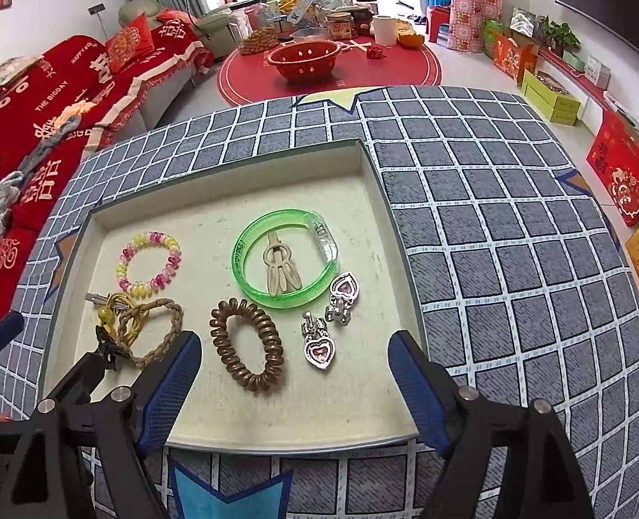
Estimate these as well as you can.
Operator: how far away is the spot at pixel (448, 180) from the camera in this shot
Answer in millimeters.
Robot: 229 millimeters.
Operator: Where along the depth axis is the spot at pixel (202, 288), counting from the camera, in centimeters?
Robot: 20.2 centimeters.
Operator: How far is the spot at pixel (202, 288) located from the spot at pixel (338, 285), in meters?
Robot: 0.100 meters.
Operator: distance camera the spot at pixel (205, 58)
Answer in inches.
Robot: 66.4 inches.
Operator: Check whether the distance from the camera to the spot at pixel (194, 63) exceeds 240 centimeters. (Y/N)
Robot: N.
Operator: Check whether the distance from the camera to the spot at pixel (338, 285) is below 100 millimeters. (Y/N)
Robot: N.
